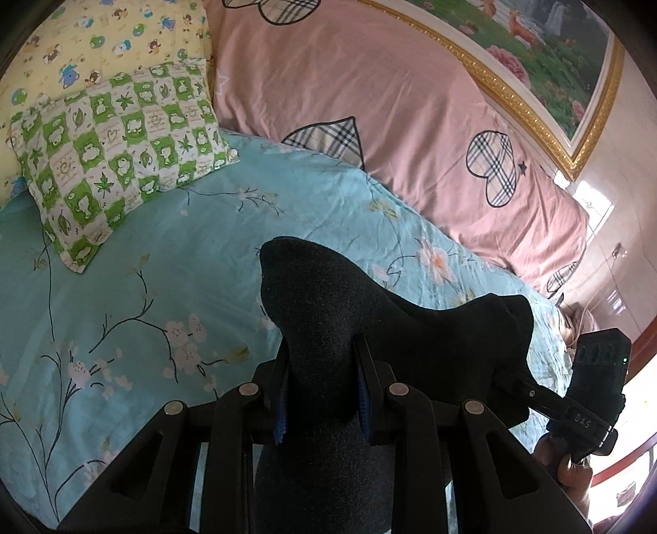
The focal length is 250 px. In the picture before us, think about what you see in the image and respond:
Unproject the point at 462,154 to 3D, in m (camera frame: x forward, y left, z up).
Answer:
(0.437, -0.302, 0.260)

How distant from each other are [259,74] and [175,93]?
0.17 m

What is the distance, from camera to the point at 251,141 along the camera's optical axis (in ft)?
1.40

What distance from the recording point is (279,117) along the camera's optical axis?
0.42 m

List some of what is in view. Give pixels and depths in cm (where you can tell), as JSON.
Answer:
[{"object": "turquoise flowered sheet", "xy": [143, 295], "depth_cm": 21.3}, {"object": "yellow cartoon-print pillow", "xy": [83, 45]}, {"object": "green checked pillow", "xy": [118, 152]}]

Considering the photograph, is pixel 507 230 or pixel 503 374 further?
pixel 507 230

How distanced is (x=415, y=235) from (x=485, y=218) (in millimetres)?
235

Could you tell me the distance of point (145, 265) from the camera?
0.765 feet

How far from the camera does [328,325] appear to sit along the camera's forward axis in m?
0.10

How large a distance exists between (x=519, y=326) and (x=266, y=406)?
189mm

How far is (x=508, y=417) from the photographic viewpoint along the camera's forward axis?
0.14m

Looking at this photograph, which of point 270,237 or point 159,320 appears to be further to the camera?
point 270,237

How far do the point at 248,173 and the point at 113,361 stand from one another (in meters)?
0.37

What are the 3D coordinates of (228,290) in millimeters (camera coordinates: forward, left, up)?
(265, 104, -17)

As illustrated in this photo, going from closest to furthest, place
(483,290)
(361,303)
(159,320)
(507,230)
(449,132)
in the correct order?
(361,303)
(159,320)
(449,132)
(483,290)
(507,230)

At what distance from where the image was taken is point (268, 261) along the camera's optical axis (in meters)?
0.13

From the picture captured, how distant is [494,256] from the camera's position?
58.5 centimetres

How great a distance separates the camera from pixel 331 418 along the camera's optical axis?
0.09m
